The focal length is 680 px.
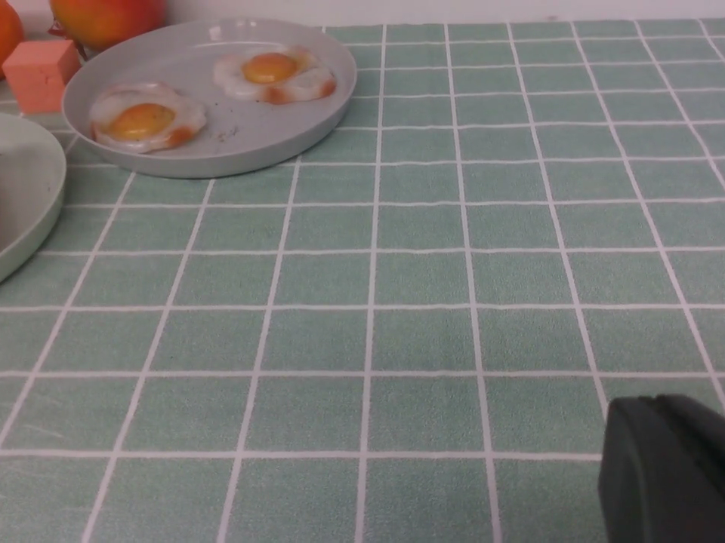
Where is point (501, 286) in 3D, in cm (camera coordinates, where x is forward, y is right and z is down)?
(32.0, 6.5, 0.7)

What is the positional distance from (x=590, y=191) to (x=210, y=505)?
0.254 m

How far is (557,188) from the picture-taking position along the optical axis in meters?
0.375

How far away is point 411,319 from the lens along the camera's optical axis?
1.009 ft

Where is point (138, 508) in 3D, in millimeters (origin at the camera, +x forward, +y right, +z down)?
(247, -80, 85)

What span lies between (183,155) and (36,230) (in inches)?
3.92

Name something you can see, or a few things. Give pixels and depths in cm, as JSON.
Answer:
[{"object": "plate", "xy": [26, 173], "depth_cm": 39.9}]

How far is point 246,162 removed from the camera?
393mm

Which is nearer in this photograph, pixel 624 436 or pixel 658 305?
pixel 624 436

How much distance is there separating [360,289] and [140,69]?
265 mm

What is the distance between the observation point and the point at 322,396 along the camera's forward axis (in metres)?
0.279

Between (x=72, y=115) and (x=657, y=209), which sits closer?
(x=657, y=209)

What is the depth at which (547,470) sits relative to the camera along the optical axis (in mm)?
247

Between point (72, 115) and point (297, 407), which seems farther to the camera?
point (72, 115)

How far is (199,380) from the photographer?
0.948 ft

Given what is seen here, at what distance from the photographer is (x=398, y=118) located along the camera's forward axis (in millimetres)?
440

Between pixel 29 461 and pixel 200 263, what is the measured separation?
12.0 centimetres

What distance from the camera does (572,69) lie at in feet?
1.564
